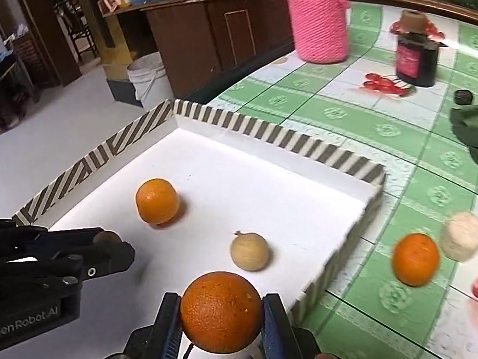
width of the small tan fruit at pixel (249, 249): 2.4 cm
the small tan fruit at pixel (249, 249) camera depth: 18.1 cm
